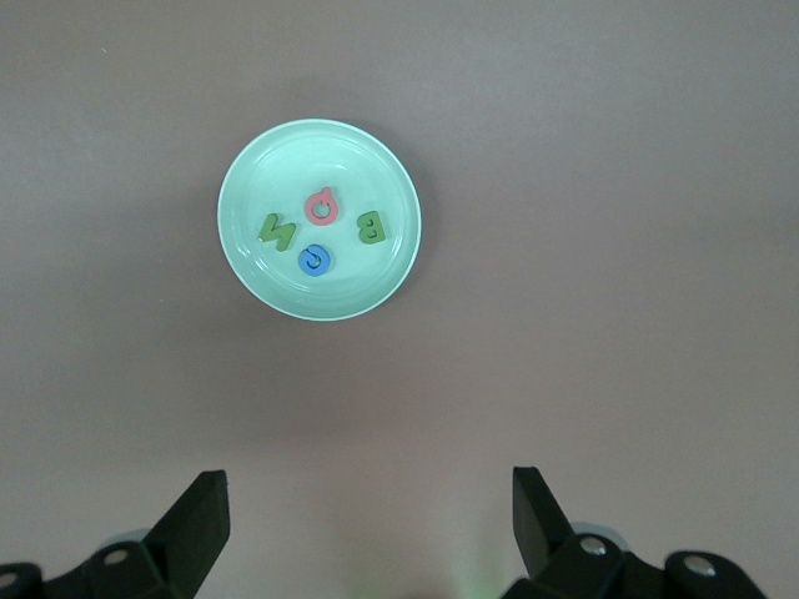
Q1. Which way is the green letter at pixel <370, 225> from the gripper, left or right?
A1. left

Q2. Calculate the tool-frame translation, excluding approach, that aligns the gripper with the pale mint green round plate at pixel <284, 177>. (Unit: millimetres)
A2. left: 102, up: 144

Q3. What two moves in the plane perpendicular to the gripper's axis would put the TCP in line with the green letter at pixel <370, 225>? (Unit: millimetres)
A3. left: 18, up: 98

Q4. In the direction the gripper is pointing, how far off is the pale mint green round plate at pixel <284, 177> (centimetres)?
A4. 33.1

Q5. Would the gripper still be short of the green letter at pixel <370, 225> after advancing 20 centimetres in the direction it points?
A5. yes

